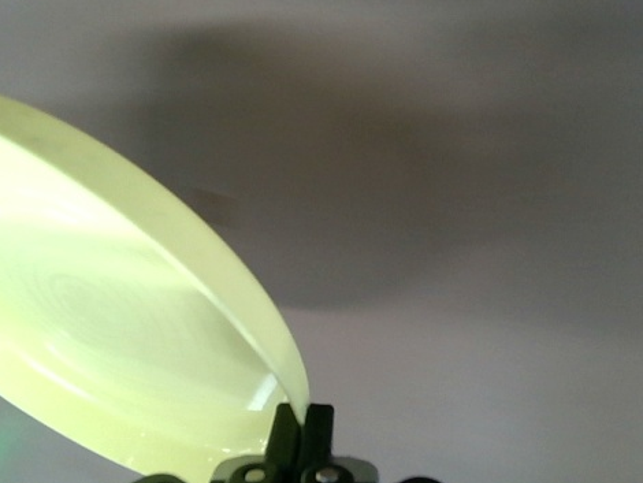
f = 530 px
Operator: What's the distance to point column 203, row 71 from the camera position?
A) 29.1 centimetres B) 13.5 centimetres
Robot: A)
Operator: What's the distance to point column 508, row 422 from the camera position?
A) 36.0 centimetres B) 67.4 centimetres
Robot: A)
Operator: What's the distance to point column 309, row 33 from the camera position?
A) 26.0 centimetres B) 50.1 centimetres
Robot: A)
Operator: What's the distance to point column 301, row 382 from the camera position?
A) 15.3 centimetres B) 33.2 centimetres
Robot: A)
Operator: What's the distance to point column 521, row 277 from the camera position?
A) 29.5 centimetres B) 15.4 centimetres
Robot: A)
